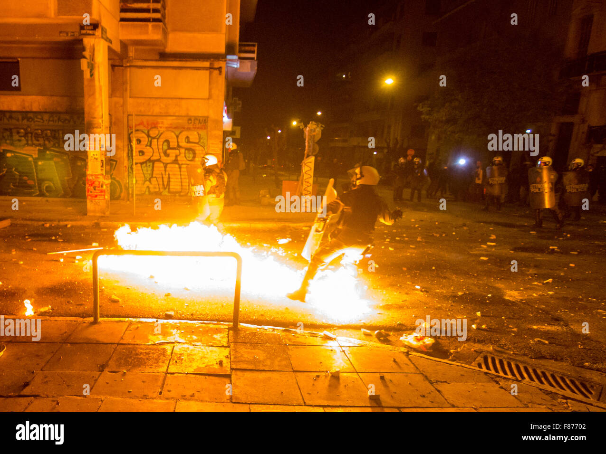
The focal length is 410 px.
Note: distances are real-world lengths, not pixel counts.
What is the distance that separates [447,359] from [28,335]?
174 inches

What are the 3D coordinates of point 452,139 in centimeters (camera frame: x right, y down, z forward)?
(880, -517, 2420)

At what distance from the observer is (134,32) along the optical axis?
42.8 ft

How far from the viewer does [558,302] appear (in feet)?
21.2

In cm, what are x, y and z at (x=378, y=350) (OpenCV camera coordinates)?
(82, 134, 446)

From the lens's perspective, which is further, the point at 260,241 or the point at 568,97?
the point at 568,97

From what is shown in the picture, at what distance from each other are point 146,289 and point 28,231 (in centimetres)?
546

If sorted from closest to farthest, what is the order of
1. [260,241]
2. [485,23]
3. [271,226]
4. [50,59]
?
1. [260,241]
2. [271,226]
3. [50,59]
4. [485,23]

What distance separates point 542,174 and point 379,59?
1606 inches

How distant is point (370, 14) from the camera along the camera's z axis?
171 ft

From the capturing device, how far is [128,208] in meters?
12.9

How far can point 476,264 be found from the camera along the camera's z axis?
848 cm

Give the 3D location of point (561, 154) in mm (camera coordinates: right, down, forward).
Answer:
(14605, -4095, 23217)

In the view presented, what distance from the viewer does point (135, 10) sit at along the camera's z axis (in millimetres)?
13167

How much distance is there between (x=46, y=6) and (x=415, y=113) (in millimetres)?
36258

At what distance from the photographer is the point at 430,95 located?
120 feet

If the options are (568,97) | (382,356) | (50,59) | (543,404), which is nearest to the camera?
(543,404)

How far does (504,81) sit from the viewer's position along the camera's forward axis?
65.3ft

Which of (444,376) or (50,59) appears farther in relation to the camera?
(50,59)

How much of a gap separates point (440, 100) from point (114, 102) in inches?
682

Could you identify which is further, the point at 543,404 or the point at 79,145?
the point at 79,145

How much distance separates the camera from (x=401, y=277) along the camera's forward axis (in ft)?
24.3

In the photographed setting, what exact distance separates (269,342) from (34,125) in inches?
553
